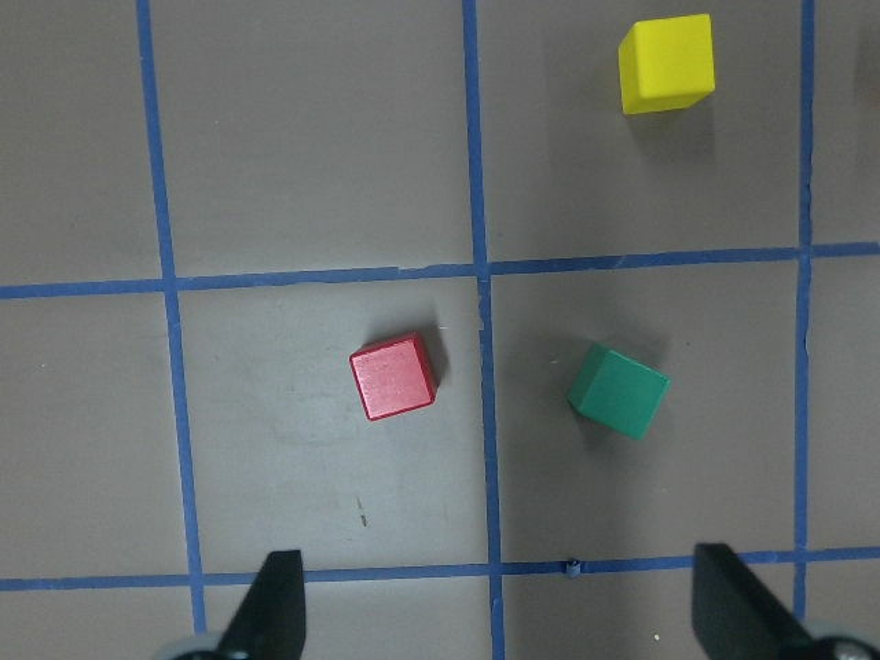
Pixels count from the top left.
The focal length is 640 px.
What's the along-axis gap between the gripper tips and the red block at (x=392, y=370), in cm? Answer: 28.1 cm
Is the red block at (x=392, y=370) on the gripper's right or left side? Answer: left
